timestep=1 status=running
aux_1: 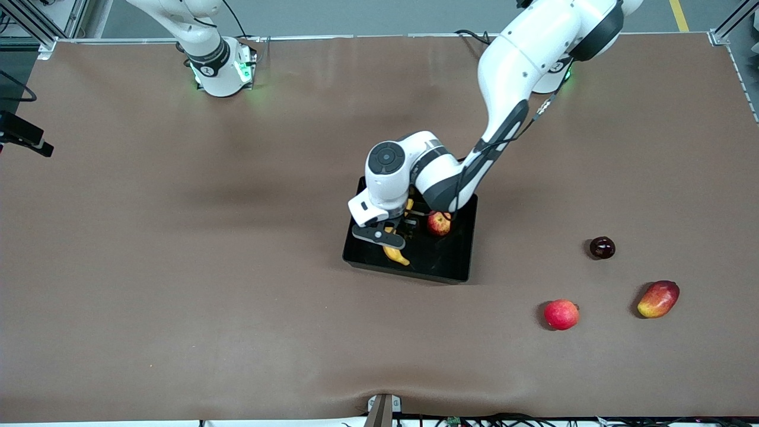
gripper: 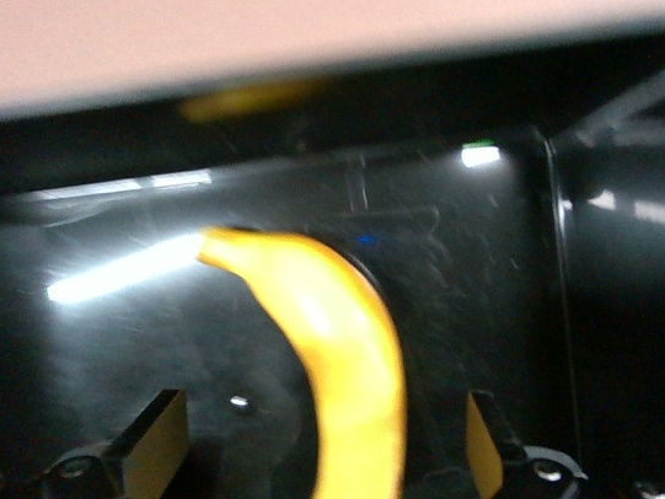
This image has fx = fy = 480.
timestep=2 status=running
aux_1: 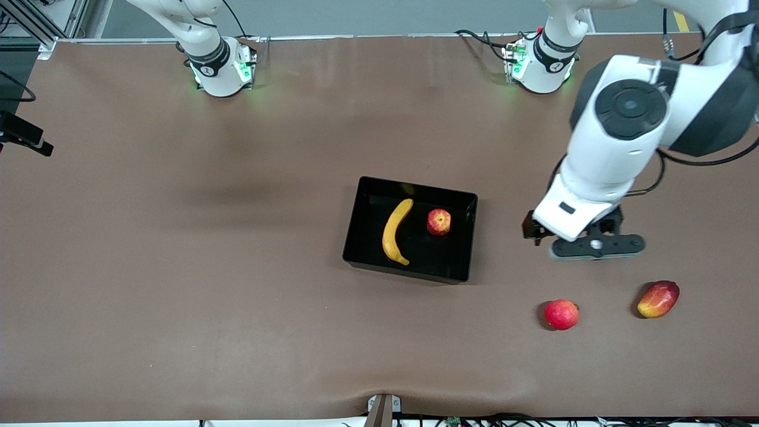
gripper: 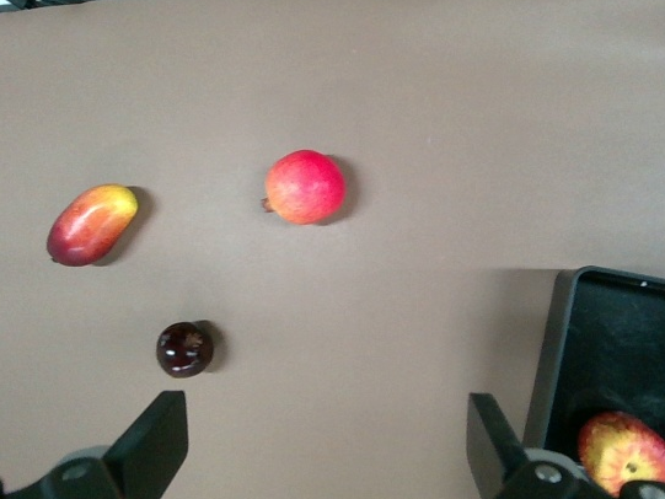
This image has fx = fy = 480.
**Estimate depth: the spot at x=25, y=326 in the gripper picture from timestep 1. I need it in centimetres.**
23.3 cm

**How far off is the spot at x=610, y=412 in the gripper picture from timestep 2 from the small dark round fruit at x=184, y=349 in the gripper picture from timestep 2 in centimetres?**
43.1 cm

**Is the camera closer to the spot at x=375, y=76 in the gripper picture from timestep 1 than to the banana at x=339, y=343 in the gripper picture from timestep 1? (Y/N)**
Y

